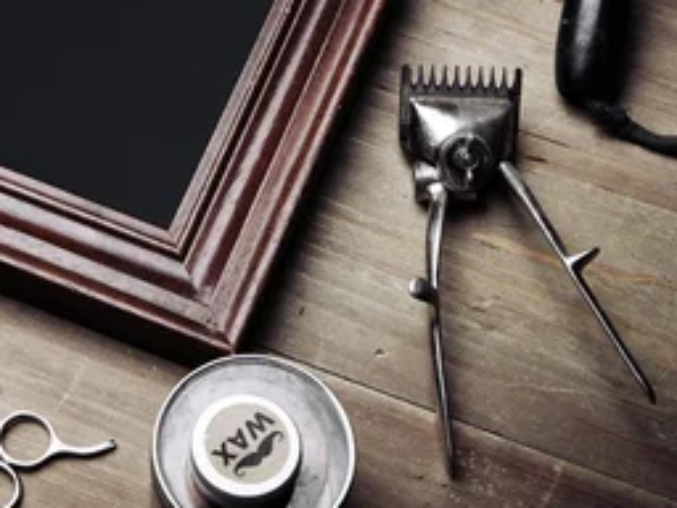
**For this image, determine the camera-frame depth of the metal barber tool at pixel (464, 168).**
approximately 1.088 m

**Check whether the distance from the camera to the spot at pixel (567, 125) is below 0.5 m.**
nope

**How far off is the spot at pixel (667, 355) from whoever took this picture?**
approximately 1.076 m

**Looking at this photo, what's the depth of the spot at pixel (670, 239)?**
approximately 1.098 m

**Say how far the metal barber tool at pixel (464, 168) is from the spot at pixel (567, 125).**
approximately 0.063 m

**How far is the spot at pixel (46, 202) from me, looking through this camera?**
approximately 1.078 m

